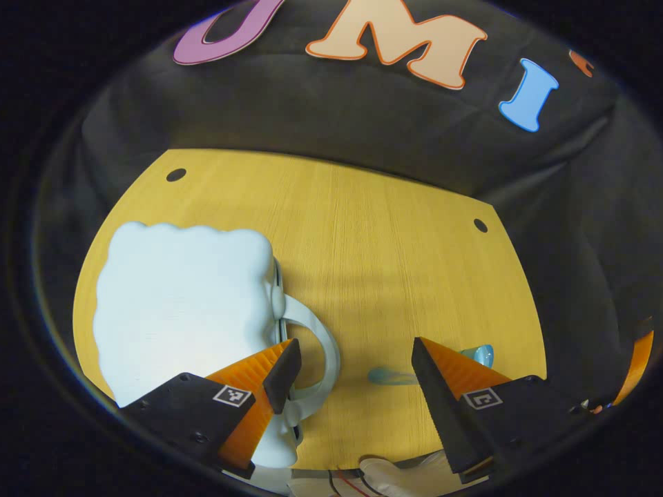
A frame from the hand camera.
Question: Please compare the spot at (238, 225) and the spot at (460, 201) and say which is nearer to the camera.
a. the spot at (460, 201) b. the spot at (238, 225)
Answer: b

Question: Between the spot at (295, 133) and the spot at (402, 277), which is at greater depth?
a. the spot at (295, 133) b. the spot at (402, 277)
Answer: a

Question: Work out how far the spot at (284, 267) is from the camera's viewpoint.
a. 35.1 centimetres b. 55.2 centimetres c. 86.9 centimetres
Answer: a

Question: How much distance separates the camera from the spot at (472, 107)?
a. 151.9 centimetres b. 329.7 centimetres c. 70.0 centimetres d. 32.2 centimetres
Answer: d

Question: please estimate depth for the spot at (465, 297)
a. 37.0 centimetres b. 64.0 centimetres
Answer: a

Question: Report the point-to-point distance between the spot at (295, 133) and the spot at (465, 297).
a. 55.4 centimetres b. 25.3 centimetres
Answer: a

